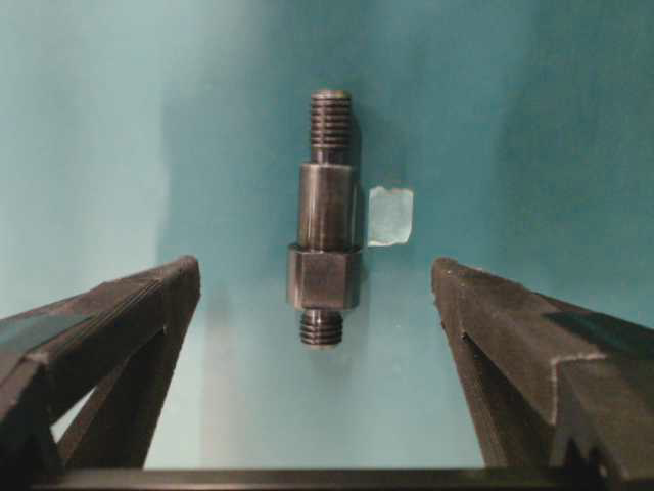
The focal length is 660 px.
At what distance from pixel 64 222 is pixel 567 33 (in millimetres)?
141

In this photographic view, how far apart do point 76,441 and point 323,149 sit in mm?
90

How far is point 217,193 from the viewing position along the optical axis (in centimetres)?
17.8

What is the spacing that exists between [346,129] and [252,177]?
29mm

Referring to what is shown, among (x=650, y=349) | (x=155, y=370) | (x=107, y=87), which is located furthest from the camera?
(x=107, y=87)

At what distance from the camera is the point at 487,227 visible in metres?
0.18

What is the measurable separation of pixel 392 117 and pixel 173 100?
5.7 cm

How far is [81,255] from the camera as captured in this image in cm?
18.2

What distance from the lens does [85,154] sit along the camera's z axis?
176 mm

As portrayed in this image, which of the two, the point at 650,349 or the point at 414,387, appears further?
the point at 414,387

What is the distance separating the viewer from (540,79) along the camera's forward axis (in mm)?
172

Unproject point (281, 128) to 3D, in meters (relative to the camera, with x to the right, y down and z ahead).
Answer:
(-0.011, -0.033, 0.174)

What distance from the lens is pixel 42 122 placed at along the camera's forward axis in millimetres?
174

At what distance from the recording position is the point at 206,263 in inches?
7.18

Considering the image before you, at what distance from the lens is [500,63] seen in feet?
0.56

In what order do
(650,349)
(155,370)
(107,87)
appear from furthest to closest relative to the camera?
(107,87) > (155,370) > (650,349)

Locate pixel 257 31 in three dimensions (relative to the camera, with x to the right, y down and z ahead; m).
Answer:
(-0.017, -0.057, 0.169)

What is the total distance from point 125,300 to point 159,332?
0.079 ft

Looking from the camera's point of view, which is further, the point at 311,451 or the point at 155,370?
the point at 311,451

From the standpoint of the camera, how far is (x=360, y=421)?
0.19m

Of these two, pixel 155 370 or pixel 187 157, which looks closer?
pixel 155 370

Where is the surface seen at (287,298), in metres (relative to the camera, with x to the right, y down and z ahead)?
(-0.009, 0.011, 0.172)

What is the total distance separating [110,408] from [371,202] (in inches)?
3.49
